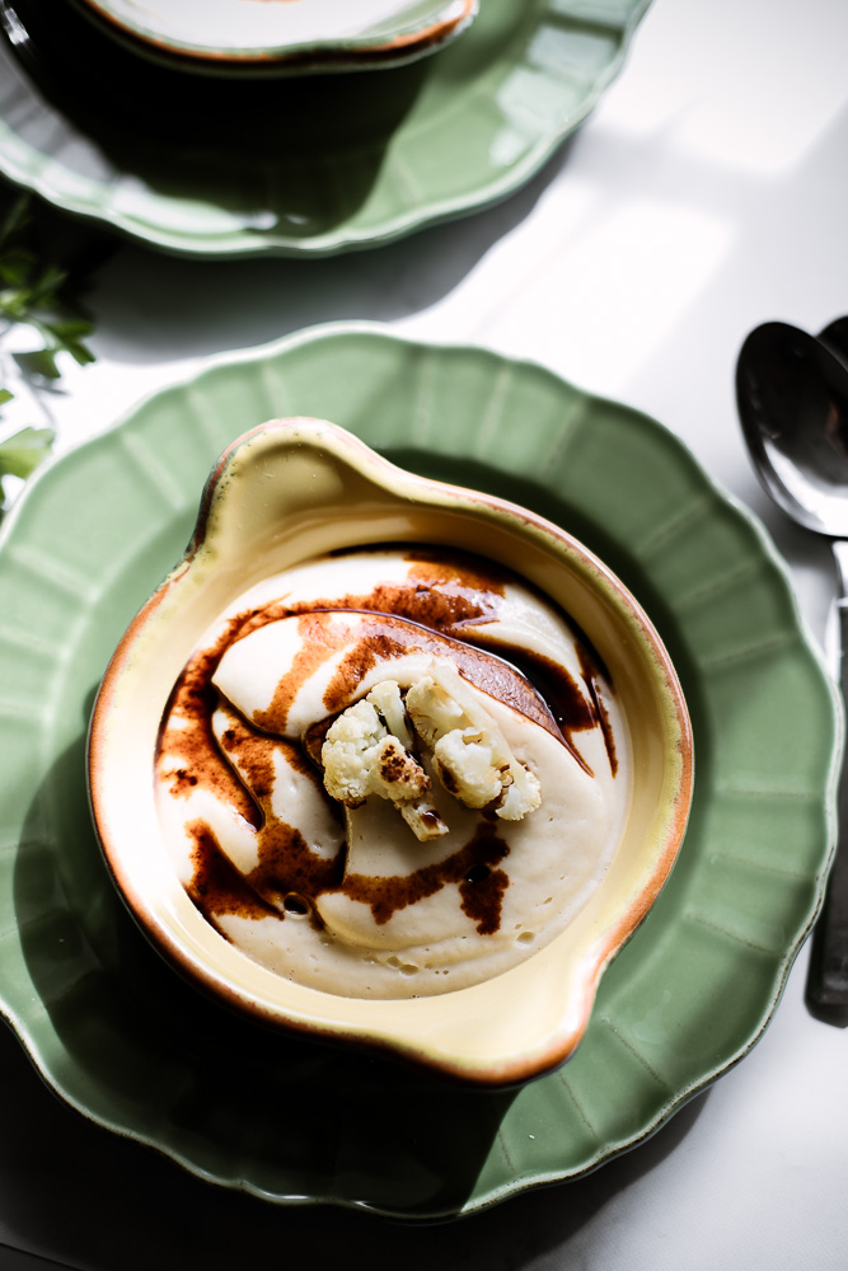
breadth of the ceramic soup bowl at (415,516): 14.4 centimetres.
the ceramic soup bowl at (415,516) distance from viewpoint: 31.7 centimetres.
